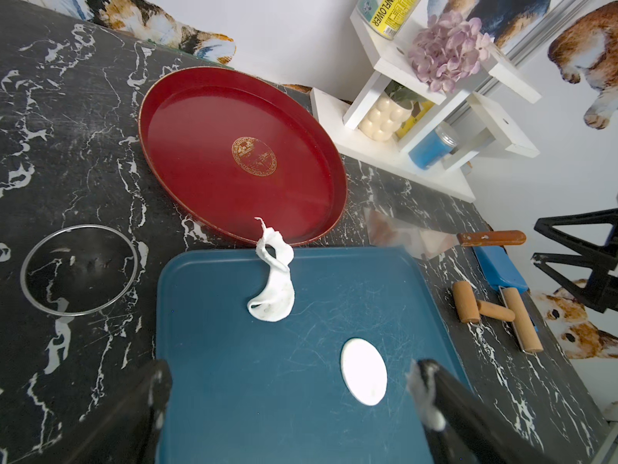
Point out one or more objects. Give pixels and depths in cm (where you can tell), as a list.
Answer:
- black marble-pattern tabletop (12, 161): 22.7 cm
- thin steel ring cutter (79, 270)

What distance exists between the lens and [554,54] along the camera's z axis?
63.1cm

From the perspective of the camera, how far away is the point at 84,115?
0.927ft

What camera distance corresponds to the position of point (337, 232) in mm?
402

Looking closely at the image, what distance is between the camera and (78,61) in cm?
30.9

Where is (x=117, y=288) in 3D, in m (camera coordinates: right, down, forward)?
(-0.174, 0.048, 0.227)

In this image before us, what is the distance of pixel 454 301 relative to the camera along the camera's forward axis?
46.2 centimetres

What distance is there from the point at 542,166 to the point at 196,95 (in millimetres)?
771

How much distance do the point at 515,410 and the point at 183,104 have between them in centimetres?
65.0

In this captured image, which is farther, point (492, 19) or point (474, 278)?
point (492, 19)

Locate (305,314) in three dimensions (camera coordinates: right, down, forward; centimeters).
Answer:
(-0.5, 8.9, 30.4)

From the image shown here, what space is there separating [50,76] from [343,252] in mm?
414

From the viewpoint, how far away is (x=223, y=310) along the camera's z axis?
26.1 cm

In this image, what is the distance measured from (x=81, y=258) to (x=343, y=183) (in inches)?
13.61

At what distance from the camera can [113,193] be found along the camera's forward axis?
0.261 m

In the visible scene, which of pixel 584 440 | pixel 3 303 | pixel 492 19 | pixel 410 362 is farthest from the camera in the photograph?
pixel 492 19

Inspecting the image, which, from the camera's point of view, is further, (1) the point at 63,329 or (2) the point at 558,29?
(2) the point at 558,29

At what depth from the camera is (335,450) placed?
10.00 inches
